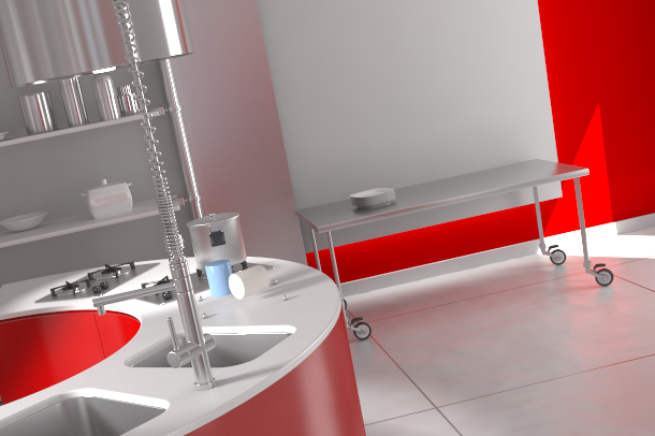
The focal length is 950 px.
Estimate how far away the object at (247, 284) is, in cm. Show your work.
Edges: (229, 289), (268, 274)
Actual size ≈ 12.9 cm
Size in the image = √((268 - 229)² + (289 - 274)²) = 42 px
Depth = focal length × actual size / size in the image = 950 × 12.9 / 42 = 291.8 cm
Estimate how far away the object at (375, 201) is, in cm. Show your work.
Edges: (351, 201), (394, 201)
Actual size ≈ 24.3 cm
Size in the image = 394 - 351 = 43 px
Depth = focal length × actual size / size in the image = 950 × 24.3 / 43 = 536.9 cm
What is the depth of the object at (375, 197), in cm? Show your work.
Edges: (351, 200), (395, 194)
Actual size ≈ 24.8 cm
Size in the image = √((395 - 351)² + (200 - 194)²) = 44 px
Depth = focal length × actual size / size in the image = 950 × 24.8 / 44 = 535.5 cm
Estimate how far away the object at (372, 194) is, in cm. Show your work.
Edges: (350, 197), (395, 192)
Actual size ≈ 25.6 cm
Size in the image = √((395 - 350)² + (197 - 192)²) = 45 px
Depth = focal length × actual size / size in the image = 950 × 25.6 / 45 = 540.4 cm
